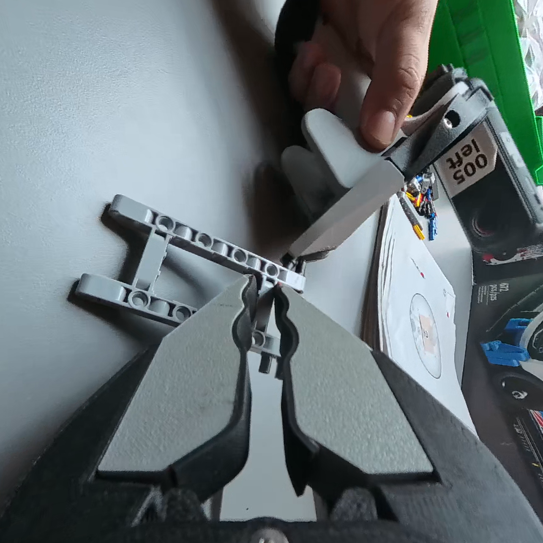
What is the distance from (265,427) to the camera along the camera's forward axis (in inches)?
6.48

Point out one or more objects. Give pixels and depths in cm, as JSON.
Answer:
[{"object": "green bin", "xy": [484, 19], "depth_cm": 40.3}, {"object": "grey table", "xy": [15, 107], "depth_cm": 11.7}, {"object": "white booklet", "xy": [410, 304], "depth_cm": 31.9}]

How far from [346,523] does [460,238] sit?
1.794ft

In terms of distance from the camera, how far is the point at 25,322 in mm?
103

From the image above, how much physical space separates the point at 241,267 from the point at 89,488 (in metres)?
0.10

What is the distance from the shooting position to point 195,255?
0.513 feet

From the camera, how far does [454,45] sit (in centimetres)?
43.0

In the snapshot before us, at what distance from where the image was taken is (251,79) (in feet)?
0.70

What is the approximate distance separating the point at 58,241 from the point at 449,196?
0.811ft

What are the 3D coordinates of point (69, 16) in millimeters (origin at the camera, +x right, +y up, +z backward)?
(-75, 92, -139)

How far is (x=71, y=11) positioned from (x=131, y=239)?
0.283 feet

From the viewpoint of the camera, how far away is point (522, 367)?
0.39 metres

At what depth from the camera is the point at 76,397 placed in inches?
4.23

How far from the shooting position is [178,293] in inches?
5.72

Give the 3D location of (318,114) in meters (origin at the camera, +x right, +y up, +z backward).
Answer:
(0.023, 0.076, -0.184)

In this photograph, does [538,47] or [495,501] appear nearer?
[495,501]

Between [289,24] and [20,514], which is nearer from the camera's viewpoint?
[20,514]

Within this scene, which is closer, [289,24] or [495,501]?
[495,501]
